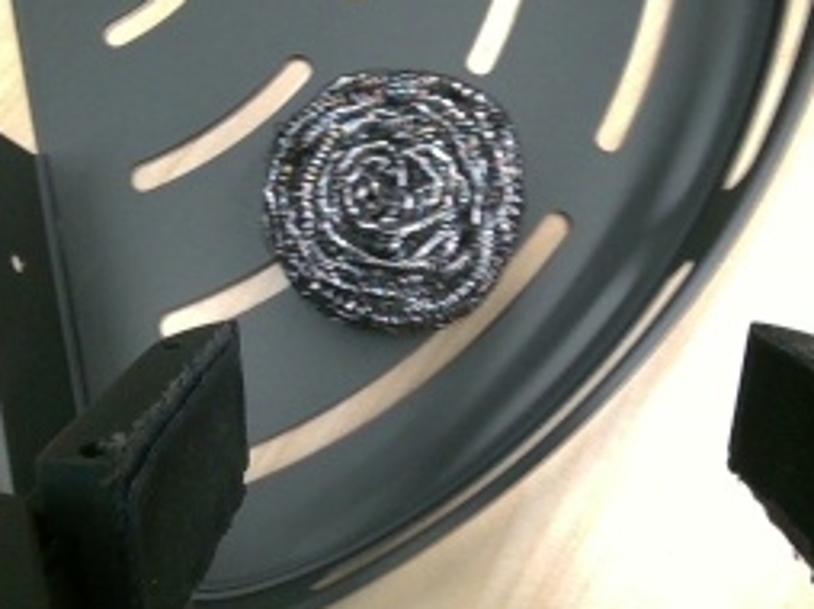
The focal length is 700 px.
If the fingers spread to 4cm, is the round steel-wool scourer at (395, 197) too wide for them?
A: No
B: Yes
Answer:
B
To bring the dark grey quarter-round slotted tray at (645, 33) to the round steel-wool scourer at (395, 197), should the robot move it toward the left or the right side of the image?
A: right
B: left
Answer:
B
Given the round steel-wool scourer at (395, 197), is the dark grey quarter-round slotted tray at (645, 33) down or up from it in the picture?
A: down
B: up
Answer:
B
